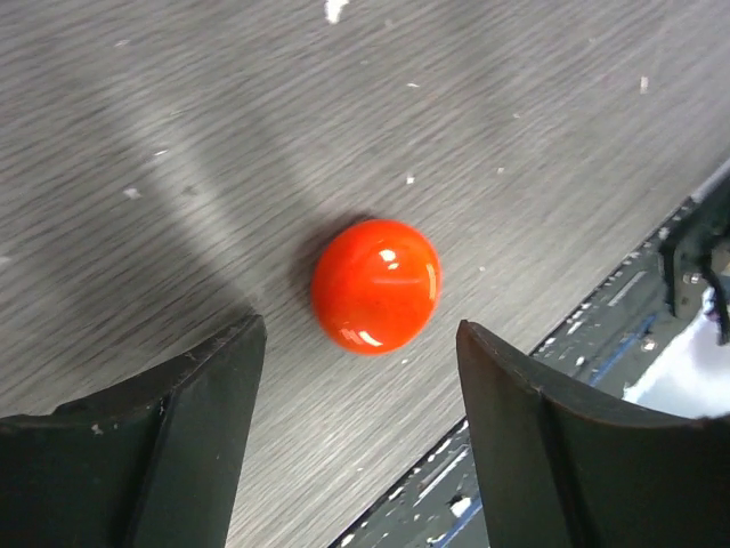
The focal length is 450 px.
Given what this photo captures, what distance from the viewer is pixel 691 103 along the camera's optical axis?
26.6 cm

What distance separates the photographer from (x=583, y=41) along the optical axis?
0.200 meters

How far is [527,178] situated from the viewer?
0.672 ft

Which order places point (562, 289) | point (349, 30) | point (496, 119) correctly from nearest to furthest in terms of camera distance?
point (349, 30), point (496, 119), point (562, 289)

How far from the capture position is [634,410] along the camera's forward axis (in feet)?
0.253

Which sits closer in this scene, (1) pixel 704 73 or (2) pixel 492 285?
(2) pixel 492 285

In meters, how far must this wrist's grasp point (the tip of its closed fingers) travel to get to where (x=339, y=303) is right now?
0.011

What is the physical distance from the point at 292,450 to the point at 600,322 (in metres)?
0.208

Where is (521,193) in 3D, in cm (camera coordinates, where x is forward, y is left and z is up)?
(20.5, -7.2, 3.8)

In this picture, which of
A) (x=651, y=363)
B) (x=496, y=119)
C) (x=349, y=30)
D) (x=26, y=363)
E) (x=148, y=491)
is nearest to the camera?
(x=148, y=491)

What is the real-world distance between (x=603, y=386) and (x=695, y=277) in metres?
0.105

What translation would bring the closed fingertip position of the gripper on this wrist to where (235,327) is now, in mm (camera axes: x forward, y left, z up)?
(-17, 36, 2)

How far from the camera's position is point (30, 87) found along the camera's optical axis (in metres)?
0.103

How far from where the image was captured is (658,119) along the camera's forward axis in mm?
251

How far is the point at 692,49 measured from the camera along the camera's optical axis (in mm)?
249

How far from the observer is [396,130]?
160 millimetres

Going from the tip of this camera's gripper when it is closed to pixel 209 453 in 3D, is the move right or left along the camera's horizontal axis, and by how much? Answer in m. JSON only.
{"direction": "left", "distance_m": 0.032}

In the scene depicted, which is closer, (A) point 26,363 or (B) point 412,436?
(A) point 26,363

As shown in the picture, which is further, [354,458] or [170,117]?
[354,458]

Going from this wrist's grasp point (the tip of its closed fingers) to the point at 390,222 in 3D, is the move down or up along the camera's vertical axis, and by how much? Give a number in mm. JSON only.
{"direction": "up", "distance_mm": 35}

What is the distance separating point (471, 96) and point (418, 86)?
1.06 inches

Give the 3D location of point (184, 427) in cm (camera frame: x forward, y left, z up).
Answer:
(8.4, 3.4, -2.9)

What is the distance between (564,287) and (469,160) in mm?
107

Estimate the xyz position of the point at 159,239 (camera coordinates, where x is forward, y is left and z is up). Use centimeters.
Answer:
(12.7, 5.9, 1.0)

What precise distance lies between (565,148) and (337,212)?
127 millimetres

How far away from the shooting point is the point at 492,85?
0.583 feet

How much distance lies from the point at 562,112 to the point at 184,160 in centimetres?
16.9
